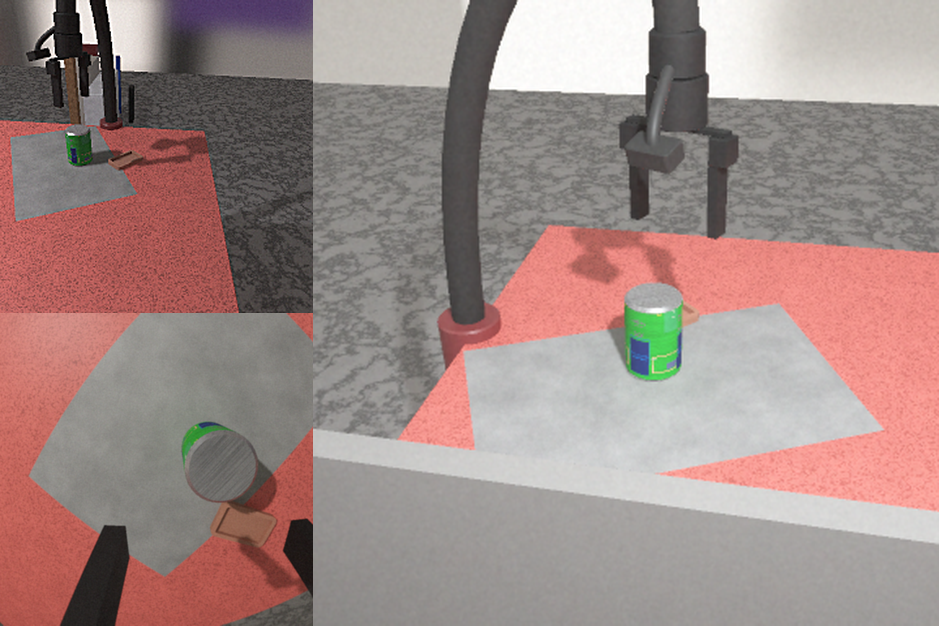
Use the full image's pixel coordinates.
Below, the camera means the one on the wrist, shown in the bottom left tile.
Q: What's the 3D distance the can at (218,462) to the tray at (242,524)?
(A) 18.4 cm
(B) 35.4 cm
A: (A) 18.4 cm
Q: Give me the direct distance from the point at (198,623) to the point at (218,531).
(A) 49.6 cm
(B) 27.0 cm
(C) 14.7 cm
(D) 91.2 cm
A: (B) 27.0 cm
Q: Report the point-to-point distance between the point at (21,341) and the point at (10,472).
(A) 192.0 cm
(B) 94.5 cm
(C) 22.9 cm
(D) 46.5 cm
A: (C) 22.9 cm
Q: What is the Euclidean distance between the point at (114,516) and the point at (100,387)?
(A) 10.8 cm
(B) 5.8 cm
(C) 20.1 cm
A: (C) 20.1 cm
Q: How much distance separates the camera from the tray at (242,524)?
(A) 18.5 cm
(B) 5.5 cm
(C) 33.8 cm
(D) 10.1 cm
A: (C) 33.8 cm
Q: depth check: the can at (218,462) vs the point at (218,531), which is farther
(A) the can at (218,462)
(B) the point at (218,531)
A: (B) the point at (218,531)
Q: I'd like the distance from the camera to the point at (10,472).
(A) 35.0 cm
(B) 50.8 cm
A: (A) 35.0 cm
